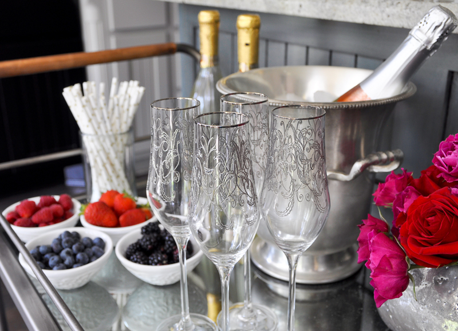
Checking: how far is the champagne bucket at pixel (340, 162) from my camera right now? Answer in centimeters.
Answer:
77.9 centimeters.
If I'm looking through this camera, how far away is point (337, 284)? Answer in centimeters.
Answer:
83.7 centimeters.
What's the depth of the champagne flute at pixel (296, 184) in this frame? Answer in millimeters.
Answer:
658 millimeters.
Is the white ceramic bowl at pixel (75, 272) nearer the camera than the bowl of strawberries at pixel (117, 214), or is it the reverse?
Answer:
The white ceramic bowl.
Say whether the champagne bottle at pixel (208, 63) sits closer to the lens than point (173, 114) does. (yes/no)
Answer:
No.
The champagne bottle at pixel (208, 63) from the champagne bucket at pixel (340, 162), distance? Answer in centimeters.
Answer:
30.2 centimeters.
